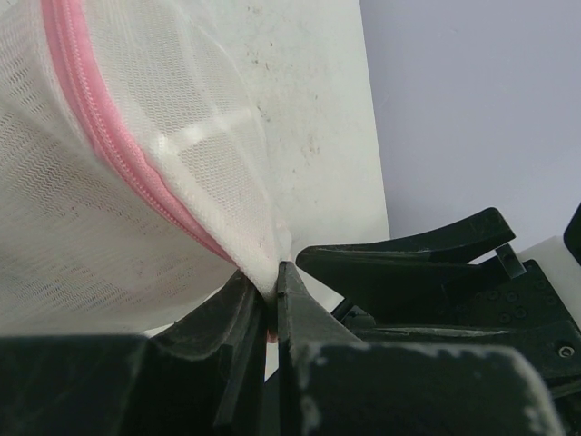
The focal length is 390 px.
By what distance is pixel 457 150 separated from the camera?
69.8cm

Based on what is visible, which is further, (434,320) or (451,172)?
(451,172)

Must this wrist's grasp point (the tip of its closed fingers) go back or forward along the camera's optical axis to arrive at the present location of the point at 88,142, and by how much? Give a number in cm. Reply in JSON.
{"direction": "back", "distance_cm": 3.8}

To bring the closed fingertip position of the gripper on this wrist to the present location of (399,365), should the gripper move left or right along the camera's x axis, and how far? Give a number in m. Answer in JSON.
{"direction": "right", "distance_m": 0.016}

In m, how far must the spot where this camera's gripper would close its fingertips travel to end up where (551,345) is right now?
0.126

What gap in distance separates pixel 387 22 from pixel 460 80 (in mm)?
167

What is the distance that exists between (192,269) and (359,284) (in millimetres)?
109

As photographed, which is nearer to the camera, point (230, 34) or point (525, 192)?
point (230, 34)

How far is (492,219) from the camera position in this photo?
222mm

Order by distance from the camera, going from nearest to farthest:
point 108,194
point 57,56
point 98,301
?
point 57,56, point 108,194, point 98,301

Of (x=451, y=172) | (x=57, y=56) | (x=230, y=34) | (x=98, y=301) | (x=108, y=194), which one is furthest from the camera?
(x=451, y=172)

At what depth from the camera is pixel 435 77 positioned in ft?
2.253

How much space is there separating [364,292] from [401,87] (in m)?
0.580

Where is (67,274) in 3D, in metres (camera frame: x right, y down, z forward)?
(-0.088, 0.022, 0.152)

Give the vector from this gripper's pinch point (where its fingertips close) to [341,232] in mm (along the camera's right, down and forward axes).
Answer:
(80, 1, 413)

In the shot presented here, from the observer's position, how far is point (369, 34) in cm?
72.0

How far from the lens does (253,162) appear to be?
154 mm

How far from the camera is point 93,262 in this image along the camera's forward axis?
5.91 inches

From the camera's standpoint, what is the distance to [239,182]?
14.0 cm

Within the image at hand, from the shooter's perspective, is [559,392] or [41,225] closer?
[41,225]

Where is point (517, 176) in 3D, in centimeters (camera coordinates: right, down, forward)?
(38.2, -6.9, 66.3)

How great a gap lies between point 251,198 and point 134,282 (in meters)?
0.061

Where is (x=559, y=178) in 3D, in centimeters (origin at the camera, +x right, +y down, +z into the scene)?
(43.4, -6.4, 63.5)

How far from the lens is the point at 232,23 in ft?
1.238

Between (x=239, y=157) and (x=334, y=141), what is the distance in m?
0.428

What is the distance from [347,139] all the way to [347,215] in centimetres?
11.5

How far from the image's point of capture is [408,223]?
0.775m
